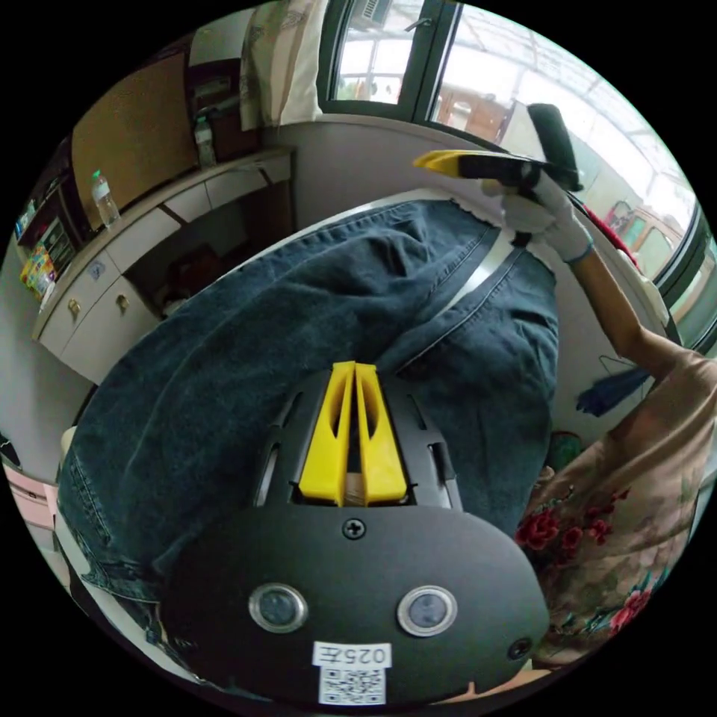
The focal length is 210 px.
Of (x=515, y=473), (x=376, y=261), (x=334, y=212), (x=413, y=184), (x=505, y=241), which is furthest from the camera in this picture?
(x=334, y=212)

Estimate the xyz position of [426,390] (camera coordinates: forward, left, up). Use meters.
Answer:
(0.247, -0.076, -0.030)

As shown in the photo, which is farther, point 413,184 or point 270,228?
point 270,228

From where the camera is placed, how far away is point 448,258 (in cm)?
38.6

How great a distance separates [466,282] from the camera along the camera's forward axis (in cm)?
36.7

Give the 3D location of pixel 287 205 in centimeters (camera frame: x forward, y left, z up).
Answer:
(109.7, 50.4, 106.7)

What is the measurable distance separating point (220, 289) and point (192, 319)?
0.063 meters

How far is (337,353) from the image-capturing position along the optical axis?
0.253 m

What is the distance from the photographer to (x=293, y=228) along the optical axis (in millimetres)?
1282

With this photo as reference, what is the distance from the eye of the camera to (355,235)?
36.9cm

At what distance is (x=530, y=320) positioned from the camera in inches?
14.04

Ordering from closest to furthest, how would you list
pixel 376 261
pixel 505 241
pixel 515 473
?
pixel 515 473 → pixel 376 261 → pixel 505 241

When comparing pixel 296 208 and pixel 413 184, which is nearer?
pixel 413 184

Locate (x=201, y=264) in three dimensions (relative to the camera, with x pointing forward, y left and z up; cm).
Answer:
(119.1, 123.2, 76.9)

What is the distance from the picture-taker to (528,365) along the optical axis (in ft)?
0.950

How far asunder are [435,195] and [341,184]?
1.972 ft

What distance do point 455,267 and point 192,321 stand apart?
48.0 cm

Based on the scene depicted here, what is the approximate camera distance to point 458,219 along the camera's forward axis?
0.510m

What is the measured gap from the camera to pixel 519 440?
0.756 feet

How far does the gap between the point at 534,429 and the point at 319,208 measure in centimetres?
148.1

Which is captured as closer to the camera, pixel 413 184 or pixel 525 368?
pixel 525 368

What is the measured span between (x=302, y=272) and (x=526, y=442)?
40.8 centimetres

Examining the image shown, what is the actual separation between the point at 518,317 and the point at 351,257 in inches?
13.68
